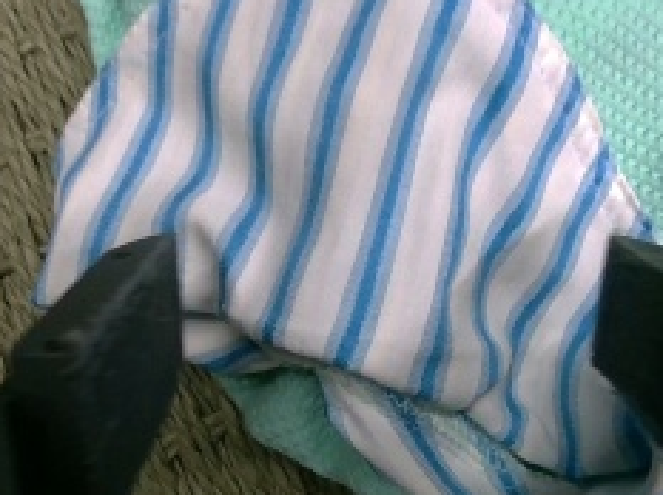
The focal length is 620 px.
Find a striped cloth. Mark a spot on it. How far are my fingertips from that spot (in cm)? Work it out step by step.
Where the fingertips would meet: pixel (392, 271), depth ≈ 11.2 cm
Striped cloth: pixel (334, 120), depth ≈ 10.7 cm
Ahead = object depth − fingertip depth = 10.7 − 11.2 = -0.5 cm
Right of the fingertips ≈ -1.0 cm
Down from the fingertips ≈ -2.6 cm
Total distance = √(ahead² + right² + down²) = √((-0.5)² + (-1.0)² + (-2.6)²) = 2.8 cm
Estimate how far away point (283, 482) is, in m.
0.134
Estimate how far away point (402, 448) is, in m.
0.111
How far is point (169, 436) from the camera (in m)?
0.135
